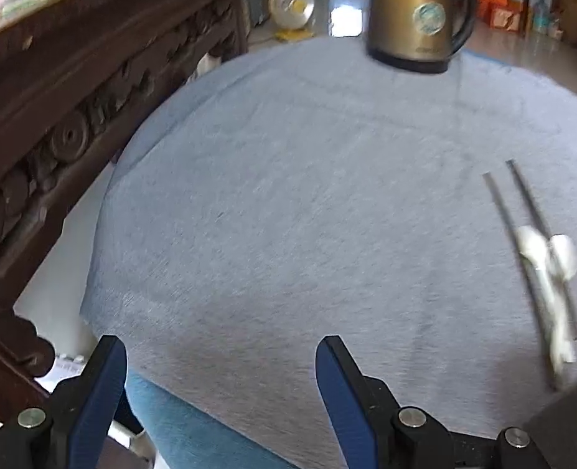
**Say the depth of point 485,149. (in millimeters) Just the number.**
417

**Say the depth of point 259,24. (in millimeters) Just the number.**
2637

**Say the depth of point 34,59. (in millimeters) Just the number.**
259

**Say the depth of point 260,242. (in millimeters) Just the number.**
314

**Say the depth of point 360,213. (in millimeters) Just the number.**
338

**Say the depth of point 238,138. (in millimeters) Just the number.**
426

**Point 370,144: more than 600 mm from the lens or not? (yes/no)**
no

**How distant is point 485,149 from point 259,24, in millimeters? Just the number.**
2718

